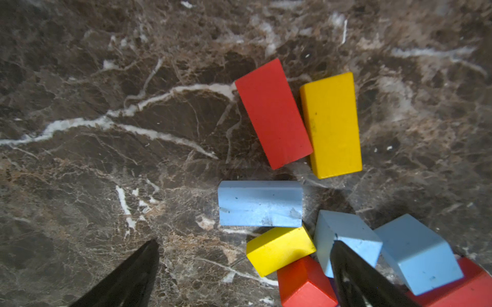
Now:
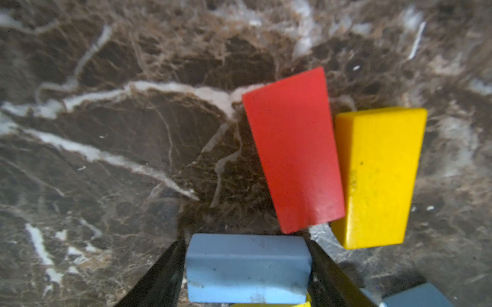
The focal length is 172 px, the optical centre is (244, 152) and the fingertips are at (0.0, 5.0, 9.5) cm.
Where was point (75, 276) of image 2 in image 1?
[143, 223]
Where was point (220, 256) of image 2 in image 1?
[240, 188]
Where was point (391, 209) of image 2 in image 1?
[346, 144]
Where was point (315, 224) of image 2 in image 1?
[293, 161]
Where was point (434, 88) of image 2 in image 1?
[366, 59]
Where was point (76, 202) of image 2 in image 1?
[144, 168]
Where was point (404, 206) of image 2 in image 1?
[355, 141]
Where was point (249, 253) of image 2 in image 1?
[259, 186]
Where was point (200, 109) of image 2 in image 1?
[213, 98]
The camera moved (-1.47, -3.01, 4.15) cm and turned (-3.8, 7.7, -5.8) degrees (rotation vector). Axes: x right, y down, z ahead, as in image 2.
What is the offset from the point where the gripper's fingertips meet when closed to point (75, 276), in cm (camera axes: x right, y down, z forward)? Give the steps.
In image 1: (143, 223)
Lens distortion: small
With the camera's turn undone = (143, 223) rotated by (3.8, -7.7, 5.8) degrees = (105, 204)
Disparity in y = 204 - 276 = -72 px
Pixels from centre = 204 - 152 = 52 px
Depth = (focal length × move down - pixels from centre × move ahead) / disparity = (172 × (-3.01) - 52 × 4.15) / (-72) = (-517.72 - 215.8) / (-72) = -733.52 / (-72) = 10.2 cm
Right of the camera ≈ -10.1 cm
Down from the camera ≈ 6.9 cm
From the fingertips = (right, down, depth) - fingertips = (-10.1, 6.9, 10.2) - (0.0, 5.0, 9.5) = (-10.1, 1.9, 0.7) cm
Between the fingers? no
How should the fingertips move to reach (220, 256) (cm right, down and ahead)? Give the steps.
In image 1: (240, 188)
Lens distortion: small
With the camera's turn undone = (240, 188) rotated by (3.8, -7.7, 5.8) degrees = (214, 175)
Disparity in y = 175 - 256 = -81 px
Pixels from centre = 175 - 152 = 23 px
Depth = (focal length × move down - pixels from centre × move ahead) / disparity = (172 × (-3.01) - 23 × 4.15) / (-81) = (-517.72 - 95.45) / (-81) = -613.17 / (-81) = 7.6 cm
Right of the camera ≈ -1.1 cm
Down from the camera ≈ 4.3 cm
From the fingertips = (right, down, depth) - fingertips = (-1.1, 4.3, 7.6) - (0.0, 5.0, 9.5) = (-1.1, -0.7, -1.9) cm
Between the fingers? maybe
